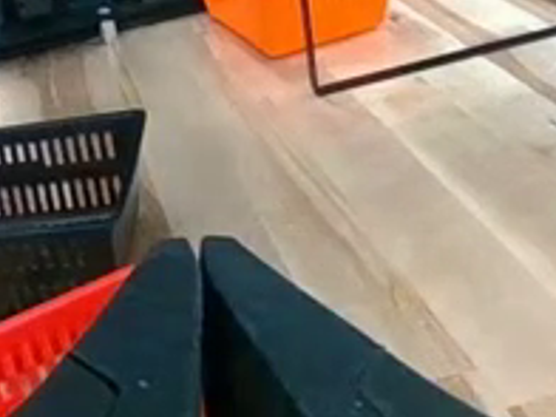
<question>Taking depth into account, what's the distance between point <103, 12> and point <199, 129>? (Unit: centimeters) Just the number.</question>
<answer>23.0</answer>
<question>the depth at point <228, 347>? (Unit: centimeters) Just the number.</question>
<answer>8.6</answer>
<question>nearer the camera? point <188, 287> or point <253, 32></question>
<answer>point <188, 287></answer>
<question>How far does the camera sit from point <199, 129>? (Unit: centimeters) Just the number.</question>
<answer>58.0</answer>
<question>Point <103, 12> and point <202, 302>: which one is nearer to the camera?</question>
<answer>point <202, 302></answer>
